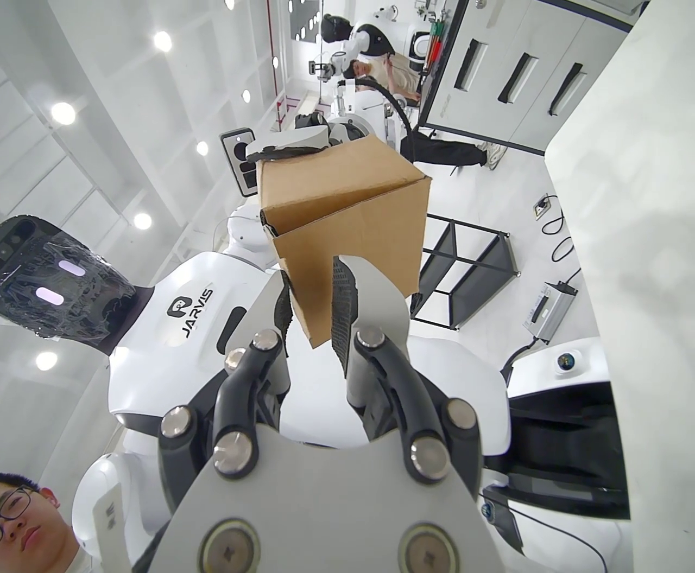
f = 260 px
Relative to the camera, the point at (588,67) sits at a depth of 59 cm.
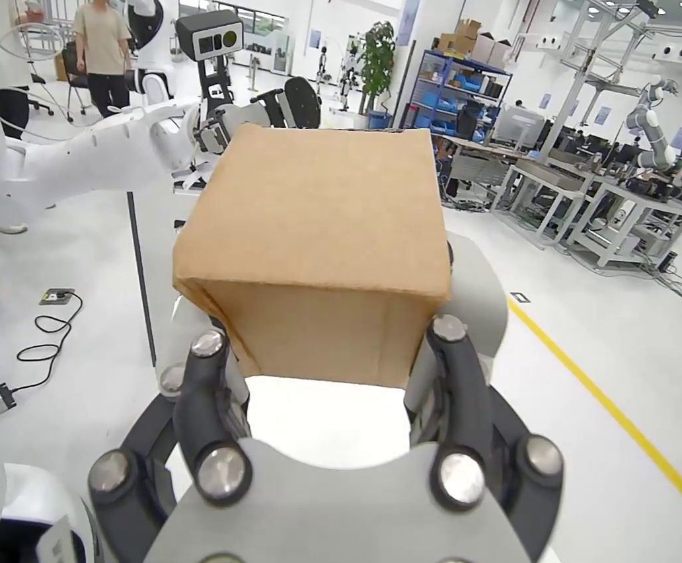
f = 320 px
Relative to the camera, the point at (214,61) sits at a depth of 39 cm.
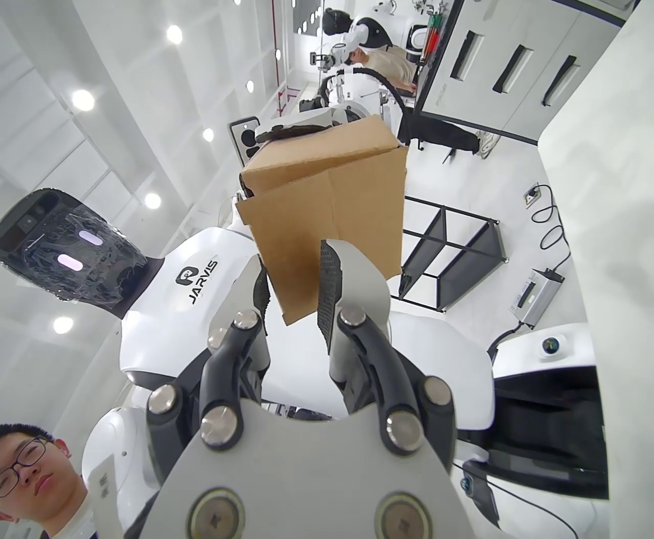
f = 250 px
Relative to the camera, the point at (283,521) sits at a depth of 4 cm.
